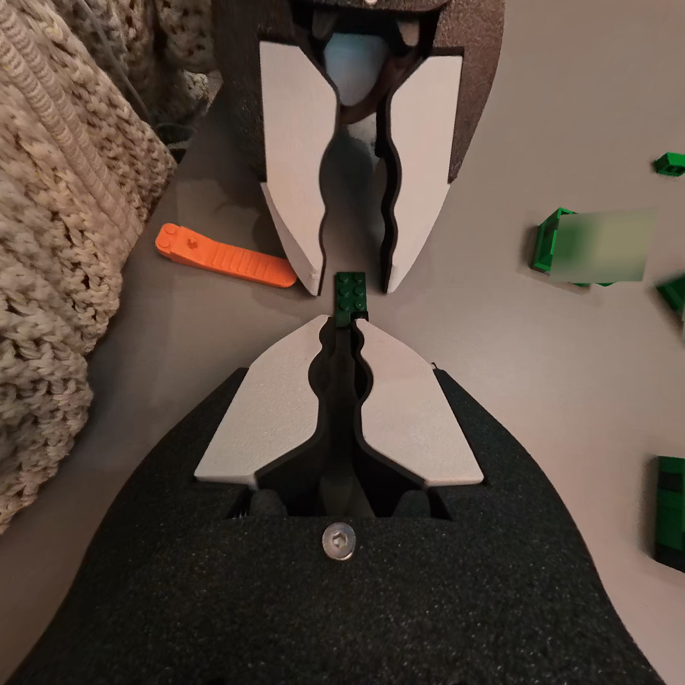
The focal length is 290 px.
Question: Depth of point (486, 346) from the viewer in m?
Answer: 0.155

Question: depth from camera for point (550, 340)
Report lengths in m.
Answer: 0.158

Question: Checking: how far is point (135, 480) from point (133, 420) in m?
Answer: 0.089

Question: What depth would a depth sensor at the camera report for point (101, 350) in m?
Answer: 0.140

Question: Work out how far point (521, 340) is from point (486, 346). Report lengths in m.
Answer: 0.021

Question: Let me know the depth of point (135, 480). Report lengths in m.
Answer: 0.062

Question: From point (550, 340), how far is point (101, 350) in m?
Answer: 0.232

